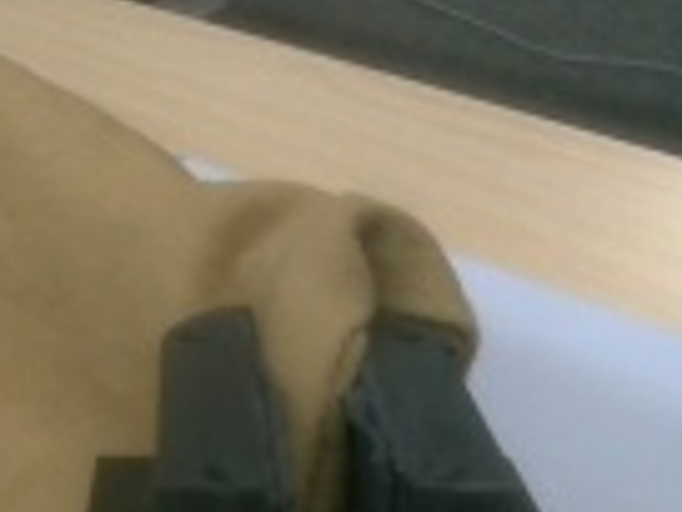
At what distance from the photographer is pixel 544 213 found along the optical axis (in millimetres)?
409

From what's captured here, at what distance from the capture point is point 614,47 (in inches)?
61.45

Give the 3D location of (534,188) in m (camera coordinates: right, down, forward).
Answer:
(0.069, -0.024, 0.418)

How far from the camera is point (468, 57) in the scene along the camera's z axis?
1.566 m

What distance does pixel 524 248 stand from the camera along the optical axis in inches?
15.63

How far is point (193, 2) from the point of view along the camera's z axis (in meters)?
1.635

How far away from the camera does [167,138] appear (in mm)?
452

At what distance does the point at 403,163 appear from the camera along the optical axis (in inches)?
17.02

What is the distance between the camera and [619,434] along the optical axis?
317 millimetres

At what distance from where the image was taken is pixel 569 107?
4.858 ft
